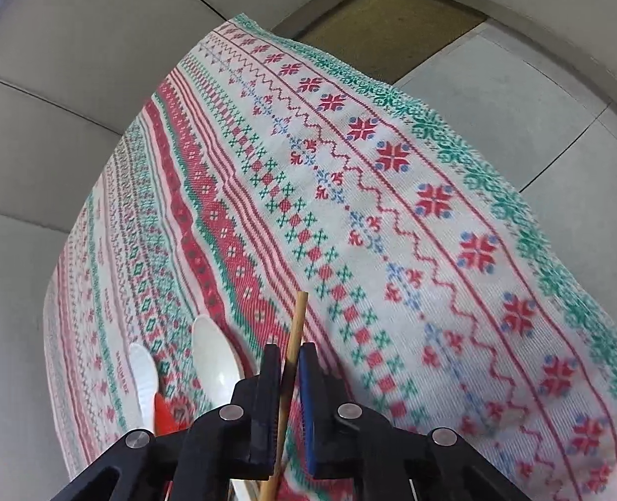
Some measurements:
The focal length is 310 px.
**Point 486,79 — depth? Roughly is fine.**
17 inches.

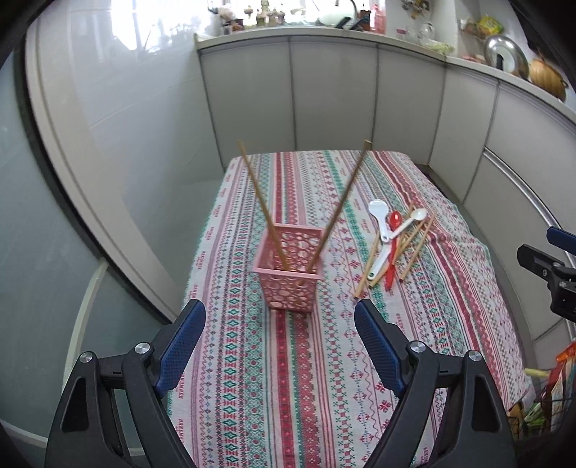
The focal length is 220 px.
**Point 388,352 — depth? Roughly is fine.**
3 inches.

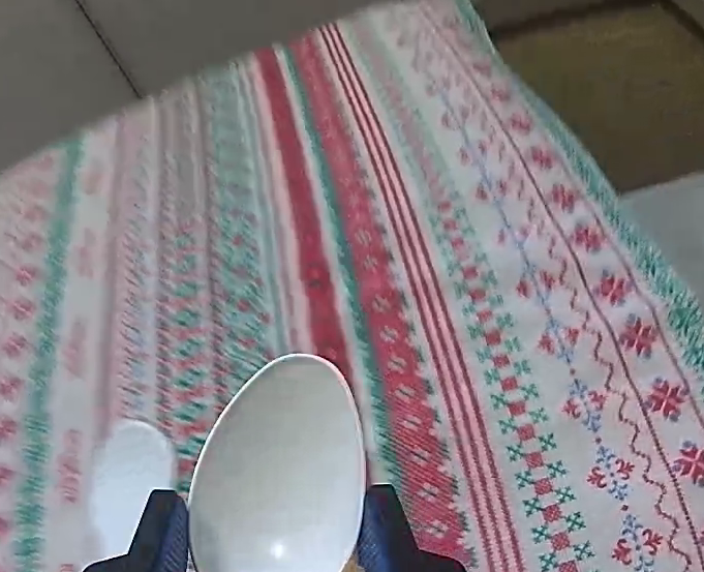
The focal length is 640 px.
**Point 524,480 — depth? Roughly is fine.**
9 inches.

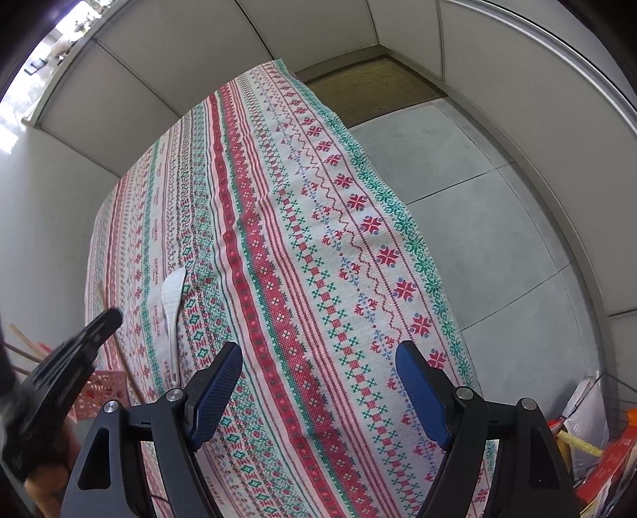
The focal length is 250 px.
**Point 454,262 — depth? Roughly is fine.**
18 inches.

